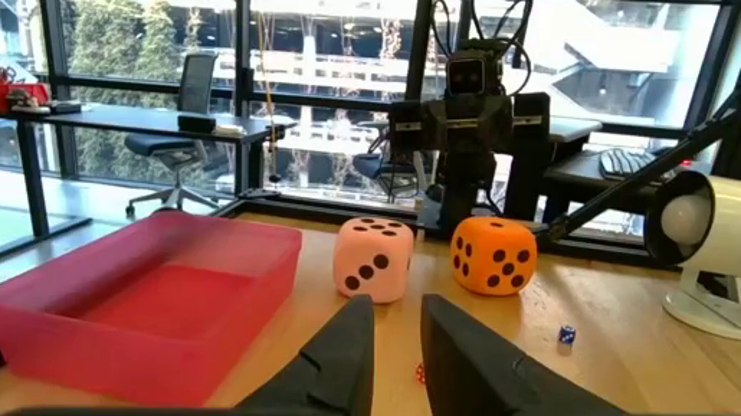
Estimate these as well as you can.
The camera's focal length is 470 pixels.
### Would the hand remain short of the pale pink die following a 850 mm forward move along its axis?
no

